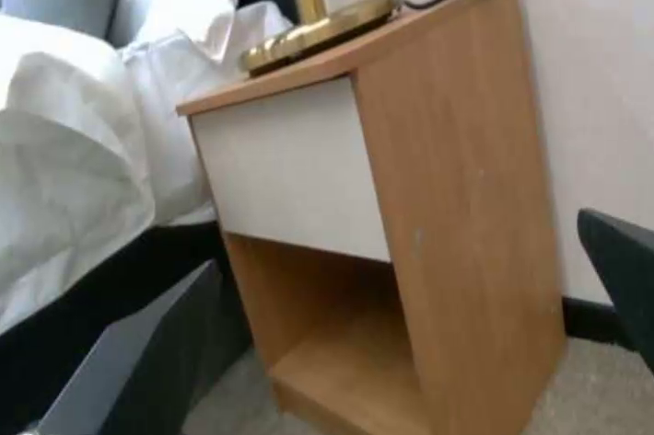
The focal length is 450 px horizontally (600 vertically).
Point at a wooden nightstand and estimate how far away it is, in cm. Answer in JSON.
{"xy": [376, 170], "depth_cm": 42.3}
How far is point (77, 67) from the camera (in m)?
0.525
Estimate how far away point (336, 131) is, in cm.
44.1
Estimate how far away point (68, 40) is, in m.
0.554
